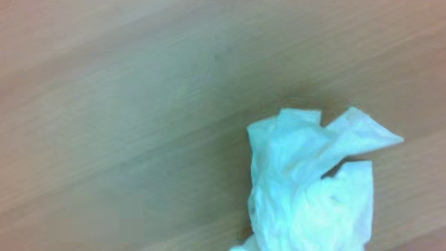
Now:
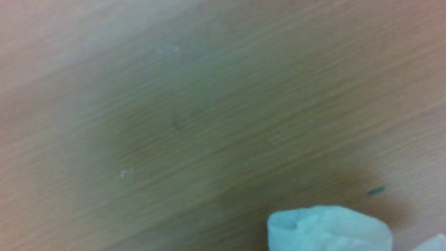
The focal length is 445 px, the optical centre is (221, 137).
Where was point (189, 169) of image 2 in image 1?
[222, 92]
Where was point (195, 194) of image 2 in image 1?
[226, 109]
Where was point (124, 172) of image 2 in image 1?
[181, 92]
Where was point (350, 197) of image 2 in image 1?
[326, 114]
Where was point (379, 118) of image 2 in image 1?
[345, 62]
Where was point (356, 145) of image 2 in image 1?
[330, 79]
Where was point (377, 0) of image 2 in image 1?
out of view
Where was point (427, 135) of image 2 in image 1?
[376, 74]
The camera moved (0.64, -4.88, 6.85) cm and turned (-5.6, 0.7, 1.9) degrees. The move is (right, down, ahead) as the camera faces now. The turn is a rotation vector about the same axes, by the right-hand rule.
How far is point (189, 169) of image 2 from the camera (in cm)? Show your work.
Same point in image 1: (222, 92)
Lens distortion: small
Corrected for the turn = (222, 92) rotated by (5.6, -0.7, -1.9) degrees = (214, 48)
Shift in y = 48 - 169 = -121 px
Pixels from centre = 48 - 137 = -89 px
Depth = (focal length * move down - pixels from centre * move ahead) / shift = (445 * (-4.88) - (-89) * 6.85) / (-121) = (-2171.6 - (-609.65)) / (-121) = -1561.95 / (-121) = 12.9 cm
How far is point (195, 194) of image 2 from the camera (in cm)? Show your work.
Same point in image 1: (226, 109)
Lens distortion: small
Corrected for the turn = (226, 109) rotated by (5.6, -0.7, -1.9) degrees = (219, 65)
Shift in y = 65 - 194 = -129 px
Pixels from centre = 65 - 137 = -72 px
Depth = (focal length * move down - pixels from centre * move ahead) / shift = (445 * (-4.88) - (-72) * 6.85) / (-129) = (-2171.6 - (-493.2)) / (-129) = -1678.4 / (-129) = 13.0 cm
